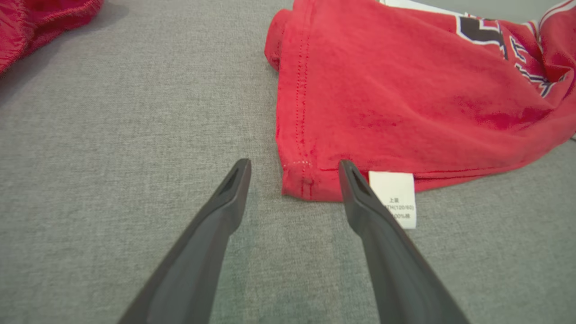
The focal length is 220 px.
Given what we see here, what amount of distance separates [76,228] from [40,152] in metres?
0.06

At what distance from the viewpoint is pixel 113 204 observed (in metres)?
0.11

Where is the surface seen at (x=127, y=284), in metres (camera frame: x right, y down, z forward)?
(-0.074, 0.057, 0.100)

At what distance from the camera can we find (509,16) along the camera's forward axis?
1.168 ft

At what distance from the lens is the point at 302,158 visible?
0.12 metres

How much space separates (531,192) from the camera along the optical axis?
0.15 m

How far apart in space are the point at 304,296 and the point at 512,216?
0.15 m

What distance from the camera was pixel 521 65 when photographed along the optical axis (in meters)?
0.20

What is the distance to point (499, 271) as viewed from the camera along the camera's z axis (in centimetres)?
12.6

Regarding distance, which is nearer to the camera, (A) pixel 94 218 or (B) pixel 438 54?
(A) pixel 94 218

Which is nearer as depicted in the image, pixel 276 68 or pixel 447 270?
pixel 447 270

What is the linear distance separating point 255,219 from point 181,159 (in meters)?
0.06

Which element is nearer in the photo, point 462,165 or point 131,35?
point 462,165

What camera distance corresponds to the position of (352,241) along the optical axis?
12.2cm

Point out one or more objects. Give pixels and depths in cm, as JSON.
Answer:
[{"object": "white label", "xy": [396, 198], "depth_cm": 12.5}]

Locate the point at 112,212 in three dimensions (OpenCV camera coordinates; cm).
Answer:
(-9.1, 2.6, 11.2)

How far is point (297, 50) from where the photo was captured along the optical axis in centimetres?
13.9

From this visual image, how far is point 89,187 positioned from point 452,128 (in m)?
0.22
